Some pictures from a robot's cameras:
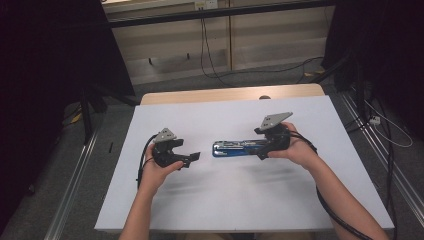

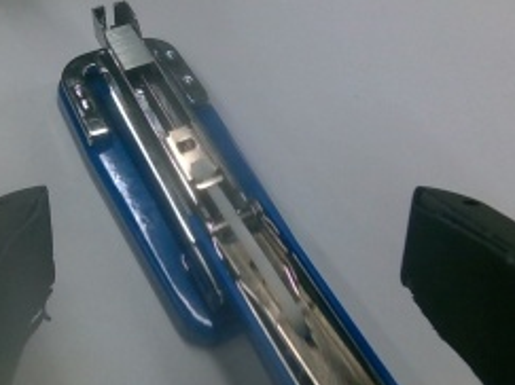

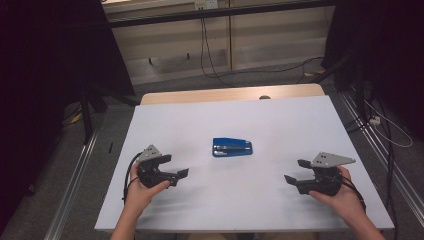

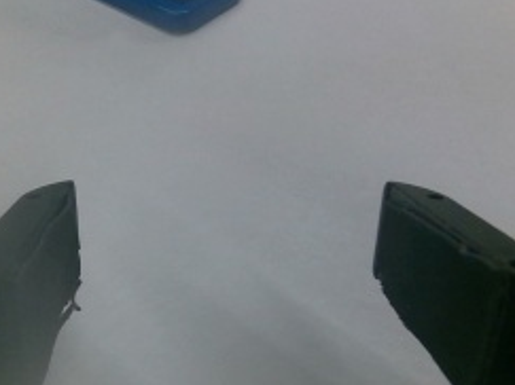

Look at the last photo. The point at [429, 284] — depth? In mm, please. about 80 mm
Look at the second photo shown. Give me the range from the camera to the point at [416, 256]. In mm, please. about 97 mm
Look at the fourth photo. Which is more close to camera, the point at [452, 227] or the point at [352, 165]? the point at [452, 227]
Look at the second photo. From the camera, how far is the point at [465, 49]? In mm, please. about 257 mm
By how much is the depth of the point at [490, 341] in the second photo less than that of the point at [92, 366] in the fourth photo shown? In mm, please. 39 mm
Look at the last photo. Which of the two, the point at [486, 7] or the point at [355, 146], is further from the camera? the point at [486, 7]
